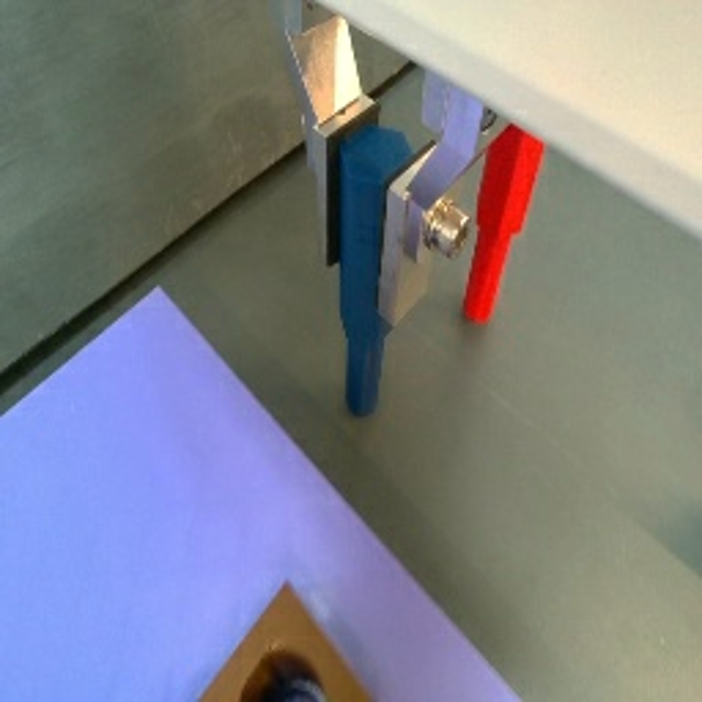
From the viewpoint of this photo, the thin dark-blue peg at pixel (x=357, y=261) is 144 millimeters away.
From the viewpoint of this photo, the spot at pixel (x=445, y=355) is 214 millimeters away.
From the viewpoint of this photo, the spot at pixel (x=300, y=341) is 222 millimeters away.
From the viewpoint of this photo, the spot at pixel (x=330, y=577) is 112 millimeters away.
